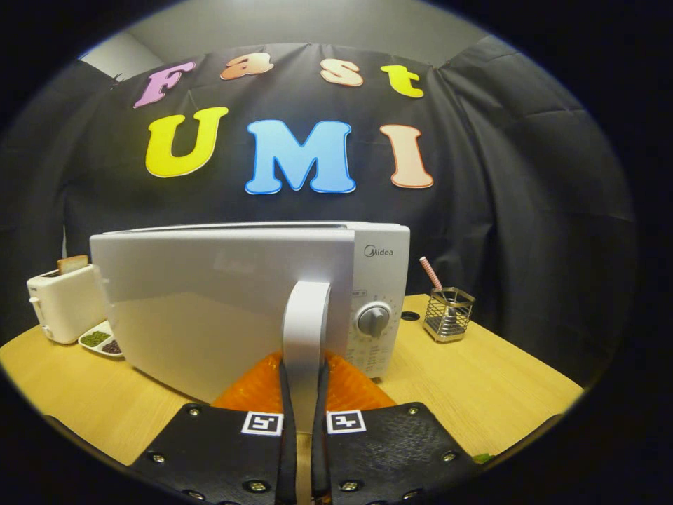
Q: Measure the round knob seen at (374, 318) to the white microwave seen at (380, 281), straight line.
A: 4.6cm or so.
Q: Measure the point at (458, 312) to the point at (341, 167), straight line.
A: 56.3cm or so.
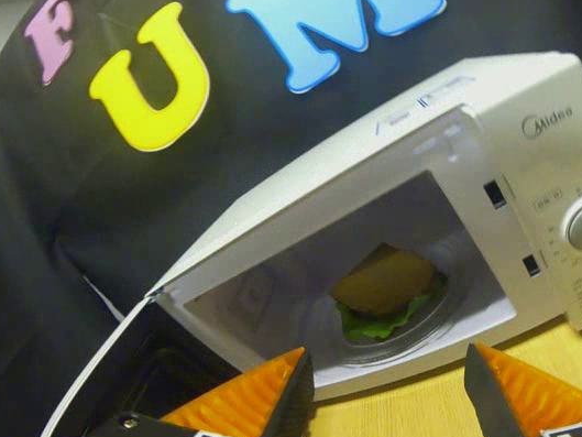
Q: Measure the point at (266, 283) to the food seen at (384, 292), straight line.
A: 18.2cm or so.
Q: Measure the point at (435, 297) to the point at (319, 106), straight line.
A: 44.1cm or so.
